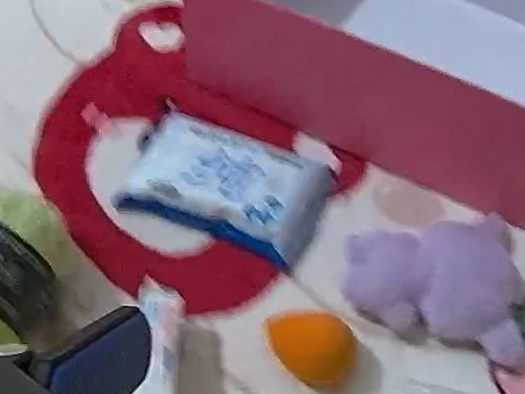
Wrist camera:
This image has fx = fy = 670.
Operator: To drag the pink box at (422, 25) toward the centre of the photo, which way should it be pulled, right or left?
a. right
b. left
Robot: b
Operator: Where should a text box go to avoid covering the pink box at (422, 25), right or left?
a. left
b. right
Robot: a
